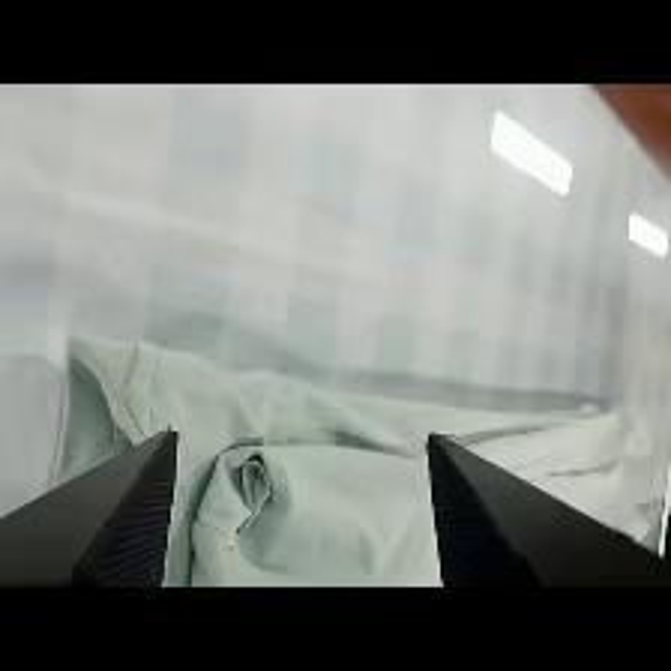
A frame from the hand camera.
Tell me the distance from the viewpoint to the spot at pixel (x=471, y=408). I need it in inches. 18.7 in
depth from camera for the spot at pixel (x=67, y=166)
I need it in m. 0.233 m
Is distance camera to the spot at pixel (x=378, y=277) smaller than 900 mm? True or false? true
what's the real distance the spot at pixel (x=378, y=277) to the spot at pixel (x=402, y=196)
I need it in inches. 1.9 in
